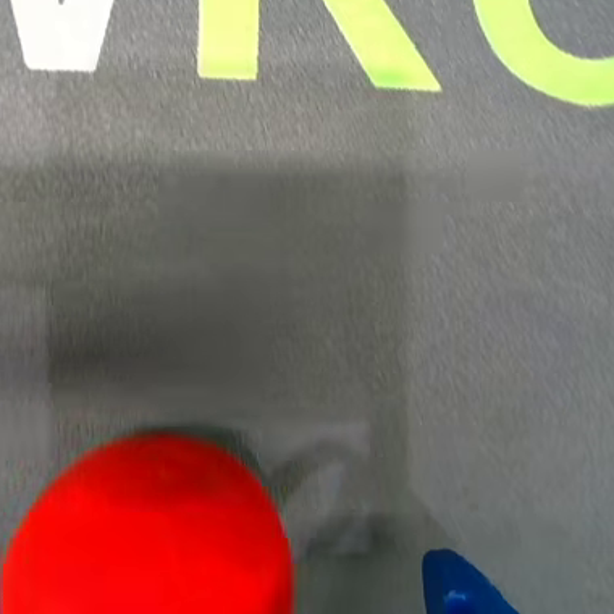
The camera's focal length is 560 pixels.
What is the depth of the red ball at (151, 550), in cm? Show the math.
Real size ≈ 3.2 cm
Edges: (8, 550), (290, 550)
Apparent size = 290 - 8 = 282 px
Distance from the camera = focal length · real size / apparent size = 560 · 3.2 / 282 = 6.4 cm
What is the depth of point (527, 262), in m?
0.089
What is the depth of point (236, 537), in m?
0.063
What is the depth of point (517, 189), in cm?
8.8
